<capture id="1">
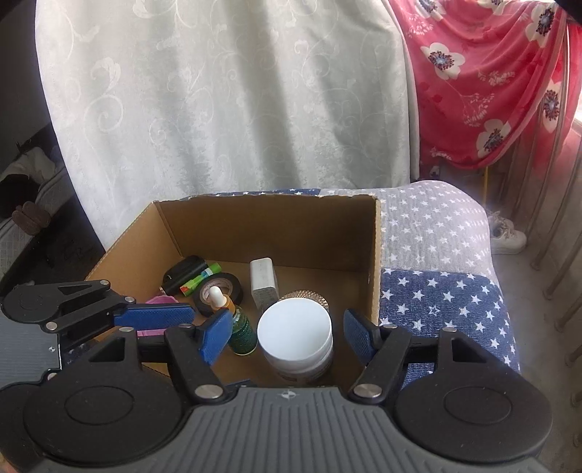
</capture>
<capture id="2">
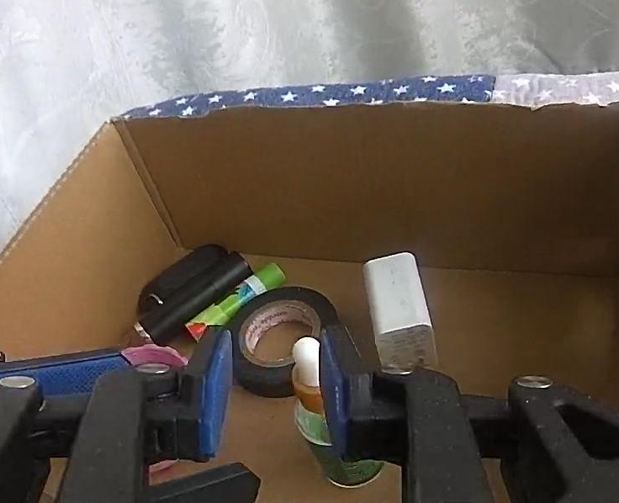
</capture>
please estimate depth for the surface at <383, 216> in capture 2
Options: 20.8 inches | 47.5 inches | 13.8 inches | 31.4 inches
13.8 inches

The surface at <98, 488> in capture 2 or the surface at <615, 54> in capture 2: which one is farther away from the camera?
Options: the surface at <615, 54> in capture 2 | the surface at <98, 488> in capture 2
the surface at <615, 54> in capture 2

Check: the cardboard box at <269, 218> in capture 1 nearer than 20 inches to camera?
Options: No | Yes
Yes

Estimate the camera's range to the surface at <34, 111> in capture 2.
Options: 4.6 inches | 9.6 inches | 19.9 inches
19.9 inches

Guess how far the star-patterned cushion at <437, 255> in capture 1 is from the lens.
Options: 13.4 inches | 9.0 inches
13.4 inches

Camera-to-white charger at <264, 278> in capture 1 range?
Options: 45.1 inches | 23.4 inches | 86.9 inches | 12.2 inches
12.2 inches

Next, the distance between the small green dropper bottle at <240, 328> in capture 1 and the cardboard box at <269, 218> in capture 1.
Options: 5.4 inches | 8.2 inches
5.4 inches

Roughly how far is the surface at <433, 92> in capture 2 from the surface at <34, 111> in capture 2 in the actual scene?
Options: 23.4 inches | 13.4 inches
13.4 inches

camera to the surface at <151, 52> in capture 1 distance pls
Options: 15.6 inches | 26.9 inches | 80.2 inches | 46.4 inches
15.6 inches

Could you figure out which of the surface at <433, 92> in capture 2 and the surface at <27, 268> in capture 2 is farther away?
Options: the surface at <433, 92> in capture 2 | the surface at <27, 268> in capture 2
the surface at <433, 92> in capture 2

